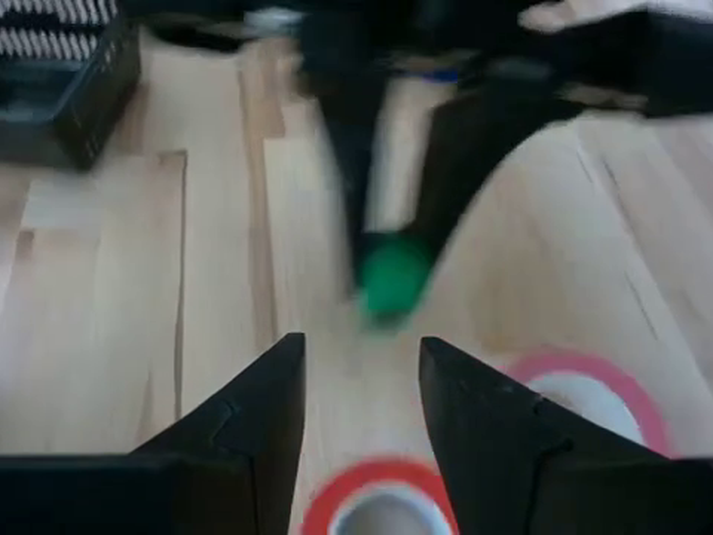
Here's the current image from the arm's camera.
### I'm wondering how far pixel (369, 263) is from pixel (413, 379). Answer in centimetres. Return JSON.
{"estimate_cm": 7.4}

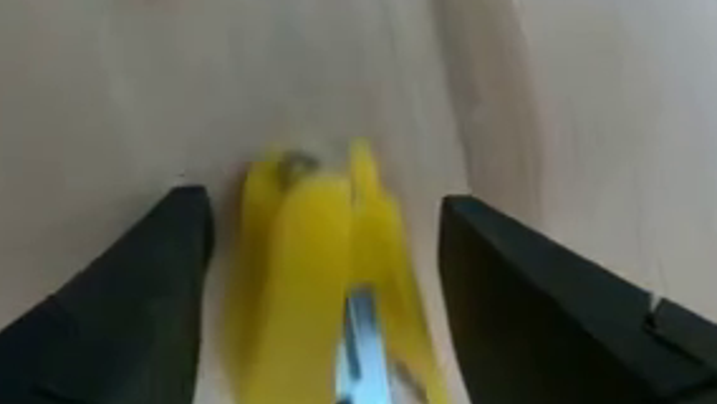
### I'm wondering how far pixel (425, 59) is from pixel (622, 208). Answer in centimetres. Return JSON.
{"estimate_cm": 3.5}

